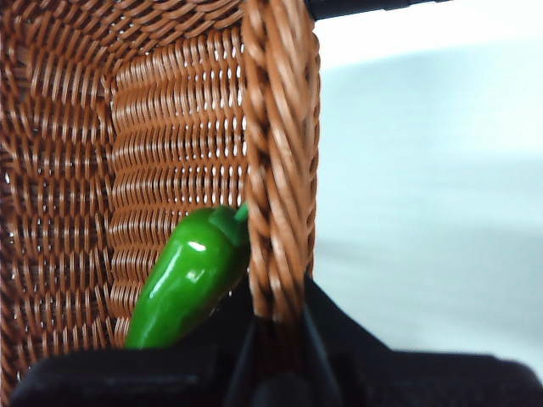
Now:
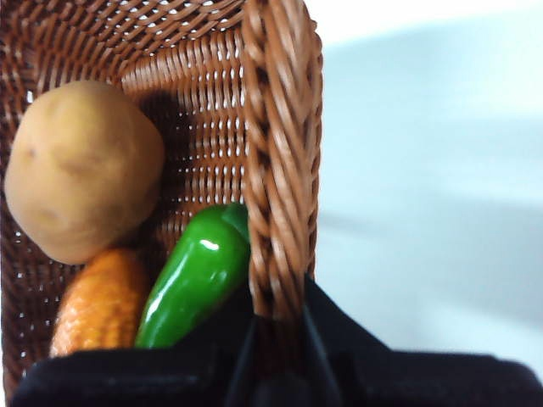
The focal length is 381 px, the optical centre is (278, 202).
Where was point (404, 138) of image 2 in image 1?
[364, 193]
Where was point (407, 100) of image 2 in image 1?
[366, 159]
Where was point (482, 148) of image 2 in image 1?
[429, 204]
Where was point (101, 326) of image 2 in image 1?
hidden
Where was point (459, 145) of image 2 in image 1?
[410, 200]
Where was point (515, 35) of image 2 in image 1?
[456, 105]
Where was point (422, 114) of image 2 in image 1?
[378, 172]
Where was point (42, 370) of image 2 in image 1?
on the gripper
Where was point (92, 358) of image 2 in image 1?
on the gripper
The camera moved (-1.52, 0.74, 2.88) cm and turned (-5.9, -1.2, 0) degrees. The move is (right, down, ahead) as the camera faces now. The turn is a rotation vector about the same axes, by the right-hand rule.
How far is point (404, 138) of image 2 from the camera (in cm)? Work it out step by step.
Match in image 1: (364, 193)
Lens distortion: small
Corrected for the turn = (364, 193) rotated by (5.9, 1.2, 0) degrees = (373, 153)
Disparity in x = 373 - 404 = -31 px
Pixels from centre = 373 - 278 = 95 px
Depth = (focal length * move right - pixels from centre * move ahead) / disparity = (381 * (-1.52) - 95 * 2.88) / (-31) = (-579.12 - 273.6) / (-31) = -852.72 / (-31) = 27.5 cm
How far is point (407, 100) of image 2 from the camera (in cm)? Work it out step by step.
Match in image 1: (366, 159)
Lens distortion: small
Corrected for the turn = (366, 159) rotated by (5.9, 1.2, 0) degrees = (376, 118)
Disparity in x = 376 - 407 = -31 px
Pixels from centre = 376 - 278 = 98 px
Depth = (focal length * move right - pixels from centre * move ahead) / disparity = (381 * (-1.52) - 98 * 2.88) / (-31) = (-579.12 - 282.24) / (-31) = -861.36 / (-31) = 27.8 cm
